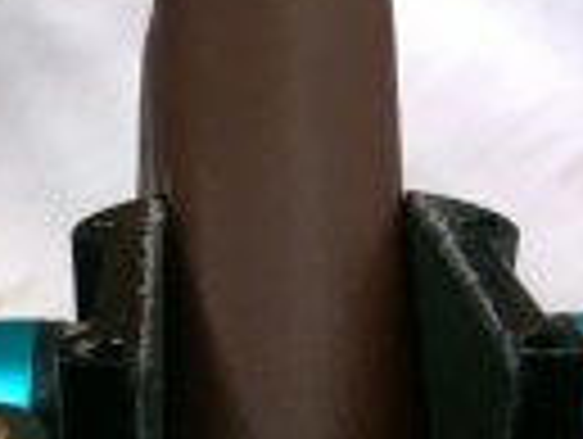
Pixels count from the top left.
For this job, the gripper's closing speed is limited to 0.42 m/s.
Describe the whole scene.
A long, smooth brown object runs from the top to the bottom of the view, between a pair of worn black gripper jaws. Bits of shiny teal show at the left and right edges. The background is pale and blurry.
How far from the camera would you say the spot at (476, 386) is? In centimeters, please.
8.6
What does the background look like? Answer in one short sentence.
It is a plain, whitish, blurry background.
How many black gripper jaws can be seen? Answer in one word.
Two
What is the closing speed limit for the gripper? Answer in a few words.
0.42 m/s
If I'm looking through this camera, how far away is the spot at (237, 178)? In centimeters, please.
9.9
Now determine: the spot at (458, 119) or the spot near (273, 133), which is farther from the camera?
spot at (458, 119)
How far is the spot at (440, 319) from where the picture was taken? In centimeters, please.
9.5
